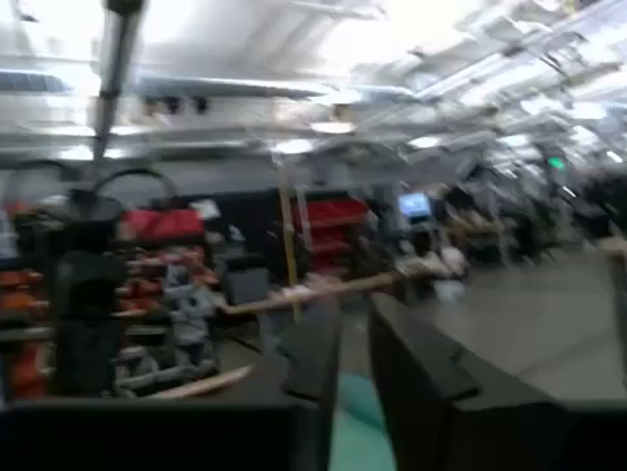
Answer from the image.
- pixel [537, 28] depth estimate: 383 cm
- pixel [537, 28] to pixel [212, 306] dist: 378 cm
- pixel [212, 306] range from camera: 232 cm
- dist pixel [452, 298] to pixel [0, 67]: 489 cm
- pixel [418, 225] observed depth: 517 cm
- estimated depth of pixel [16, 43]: 299 cm
